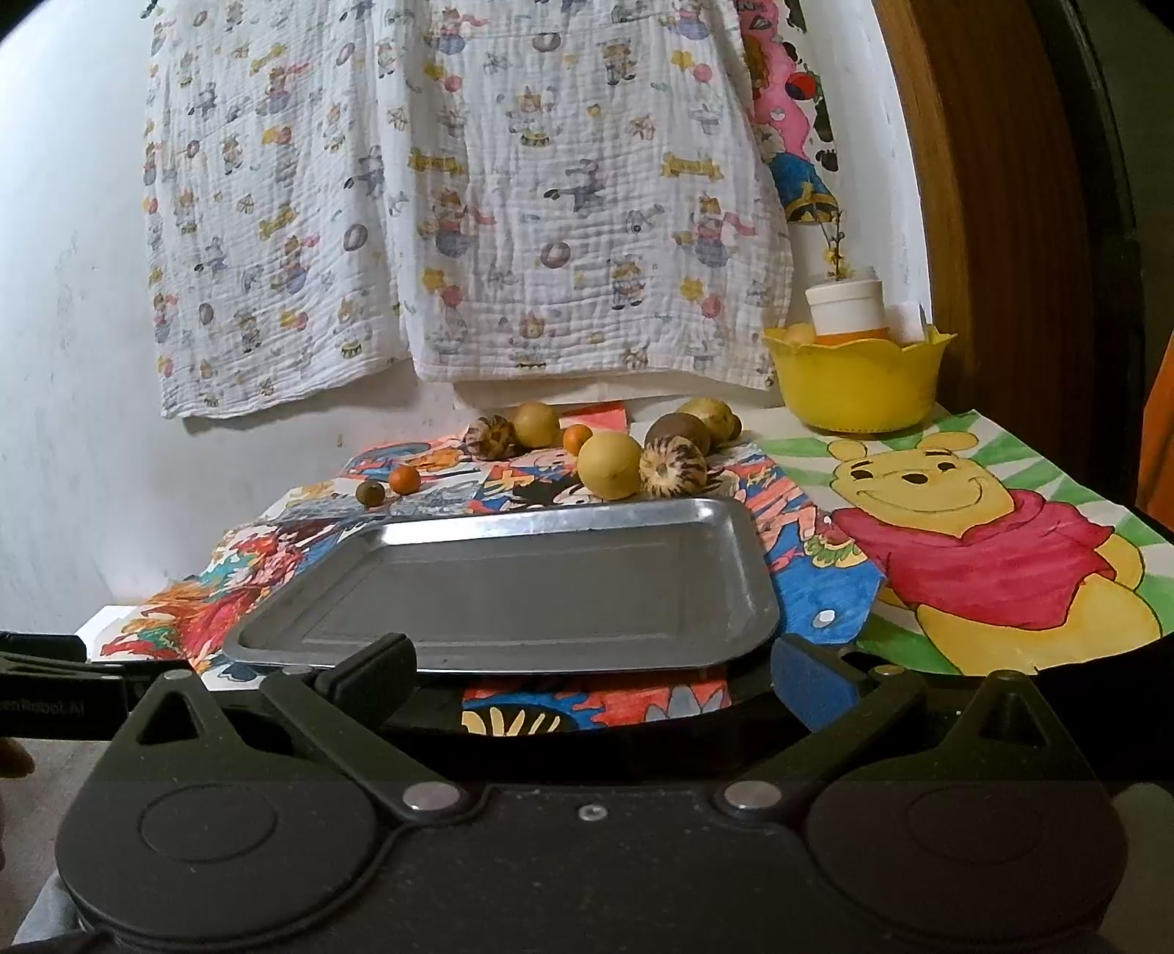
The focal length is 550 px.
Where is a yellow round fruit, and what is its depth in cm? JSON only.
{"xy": [609, 459], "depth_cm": 42.5}
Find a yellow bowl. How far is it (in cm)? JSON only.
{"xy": [870, 385], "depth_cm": 45.4}
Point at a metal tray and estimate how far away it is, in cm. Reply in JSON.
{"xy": [654, 584], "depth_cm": 30.6}
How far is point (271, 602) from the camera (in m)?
0.311
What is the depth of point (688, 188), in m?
0.546
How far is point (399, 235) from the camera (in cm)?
56.5
